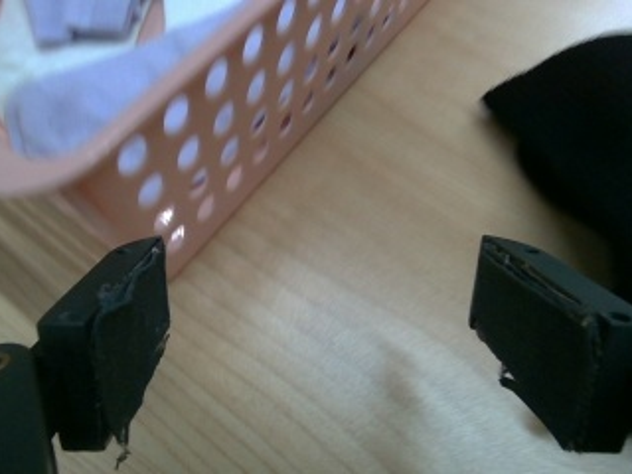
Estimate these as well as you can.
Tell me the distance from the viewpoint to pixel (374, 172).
18 centimeters
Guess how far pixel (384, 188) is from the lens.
18 centimeters
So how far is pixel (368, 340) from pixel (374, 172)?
7 centimeters
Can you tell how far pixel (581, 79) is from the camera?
18 centimeters
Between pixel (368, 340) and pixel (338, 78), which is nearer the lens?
Pixel (368, 340)
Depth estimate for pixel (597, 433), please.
7 centimeters
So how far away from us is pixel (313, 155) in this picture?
19 centimeters
